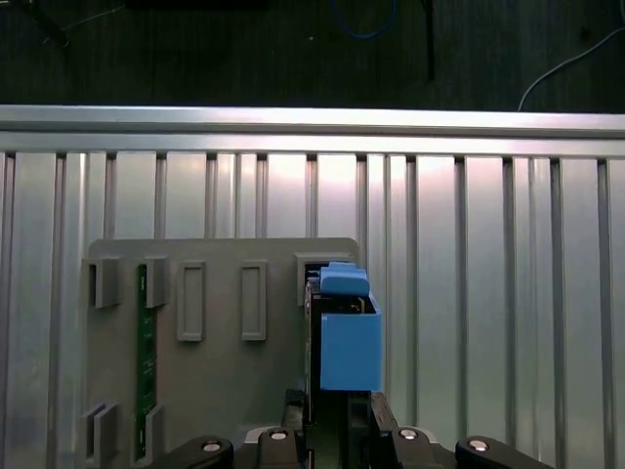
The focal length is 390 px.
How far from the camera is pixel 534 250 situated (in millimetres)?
312

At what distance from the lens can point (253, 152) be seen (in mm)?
306

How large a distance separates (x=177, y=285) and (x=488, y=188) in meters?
0.26

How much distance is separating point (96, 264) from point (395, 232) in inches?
8.77

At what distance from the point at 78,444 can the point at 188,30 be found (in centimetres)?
118.3

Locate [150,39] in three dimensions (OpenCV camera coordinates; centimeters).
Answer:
(-48.3, -59.6, 114.0)

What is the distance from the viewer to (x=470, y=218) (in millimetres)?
311

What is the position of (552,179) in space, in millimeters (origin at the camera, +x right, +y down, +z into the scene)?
(199, -50, 318)

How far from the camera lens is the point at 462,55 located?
3.846 ft

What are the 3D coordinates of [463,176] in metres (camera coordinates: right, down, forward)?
(0.123, -0.052, 0.315)

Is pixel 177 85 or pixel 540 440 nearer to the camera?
pixel 540 440

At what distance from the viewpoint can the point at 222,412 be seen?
289 mm

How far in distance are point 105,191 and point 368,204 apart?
0.680 ft

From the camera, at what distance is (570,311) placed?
310 millimetres

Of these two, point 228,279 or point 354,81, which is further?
point 354,81

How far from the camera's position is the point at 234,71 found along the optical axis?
3.743ft

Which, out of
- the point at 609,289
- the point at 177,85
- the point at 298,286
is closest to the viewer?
the point at 298,286

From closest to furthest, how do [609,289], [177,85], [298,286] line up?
[298,286], [609,289], [177,85]

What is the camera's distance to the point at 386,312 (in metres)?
0.30

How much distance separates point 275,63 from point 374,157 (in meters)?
0.97

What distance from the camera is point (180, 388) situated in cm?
28.8

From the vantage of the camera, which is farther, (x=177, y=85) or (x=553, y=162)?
(x=177, y=85)

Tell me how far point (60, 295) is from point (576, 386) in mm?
415
